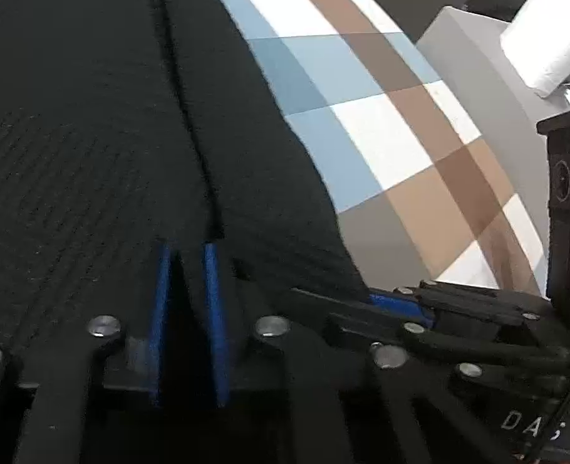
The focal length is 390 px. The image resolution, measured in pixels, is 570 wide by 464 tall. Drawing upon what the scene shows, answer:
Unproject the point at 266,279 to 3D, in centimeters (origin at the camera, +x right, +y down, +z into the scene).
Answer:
(-0.7, 1.9, 15.2)

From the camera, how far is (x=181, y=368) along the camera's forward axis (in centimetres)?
13.0

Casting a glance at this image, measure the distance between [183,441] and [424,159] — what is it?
0.27 metres

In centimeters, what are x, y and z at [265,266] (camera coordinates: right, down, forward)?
(-0.7, 1.4, 15.4)

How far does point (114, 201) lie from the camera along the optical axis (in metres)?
0.14

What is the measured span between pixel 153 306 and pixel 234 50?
164 mm

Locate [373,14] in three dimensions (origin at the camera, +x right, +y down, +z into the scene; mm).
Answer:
(112, -233, 379)

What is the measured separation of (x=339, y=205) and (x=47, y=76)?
18.0 cm

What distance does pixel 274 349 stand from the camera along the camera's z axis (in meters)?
0.08

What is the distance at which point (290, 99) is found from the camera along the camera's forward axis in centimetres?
25.5

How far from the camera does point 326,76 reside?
28.5 centimetres

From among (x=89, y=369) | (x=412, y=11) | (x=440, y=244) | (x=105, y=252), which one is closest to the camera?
(x=89, y=369)

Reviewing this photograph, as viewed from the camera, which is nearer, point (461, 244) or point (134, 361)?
point (134, 361)

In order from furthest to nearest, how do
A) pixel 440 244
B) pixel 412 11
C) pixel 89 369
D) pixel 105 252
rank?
pixel 412 11 > pixel 440 244 > pixel 105 252 > pixel 89 369

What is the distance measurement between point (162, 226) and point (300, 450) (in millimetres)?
112

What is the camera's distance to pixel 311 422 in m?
0.06

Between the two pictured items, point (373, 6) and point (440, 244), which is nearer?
point (440, 244)

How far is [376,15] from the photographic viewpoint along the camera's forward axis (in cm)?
38.2

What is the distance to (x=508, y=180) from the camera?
1.180 feet

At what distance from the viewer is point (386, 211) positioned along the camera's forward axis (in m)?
0.26

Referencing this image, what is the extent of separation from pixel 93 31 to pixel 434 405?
0.21 meters

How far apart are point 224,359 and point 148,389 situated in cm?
1.6

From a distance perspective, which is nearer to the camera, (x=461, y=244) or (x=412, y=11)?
(x=461, y=244)
